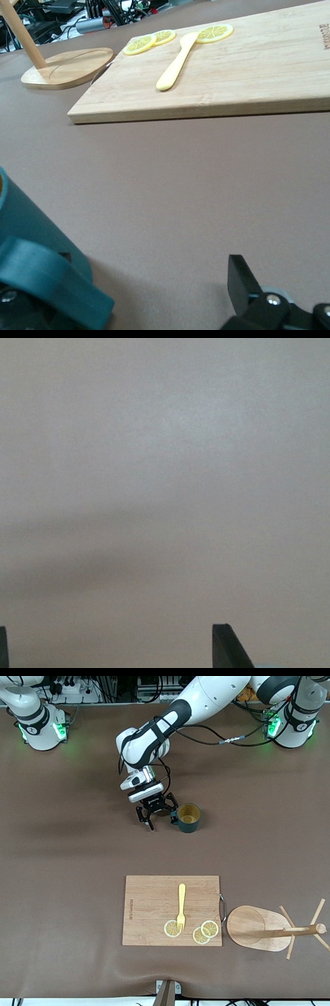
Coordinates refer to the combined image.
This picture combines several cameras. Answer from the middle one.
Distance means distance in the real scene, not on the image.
Pixel column 70, row 505 lies at a distance from pixel column 178, row 625 of about 290 mm.
From where the picture was taken, pixel column 289, row 567 is about 629 mm away.
The camera depth at pixel column 169, row 581 is 620 mm.
Pixel column 70, row 505 lies at roughly 591 mm from the camera.
Pixel column 89, row 617 sits 620 mm from the camera.
Looking through the camera, pixel column 178, row 625 is about 633 mm away.
A string stretched from pixel column 89, row 617 to pixel column 103, row 631 would measure 38 mm.
Looking through the camera, pixel column 103, row 631 is about 626 mm away.
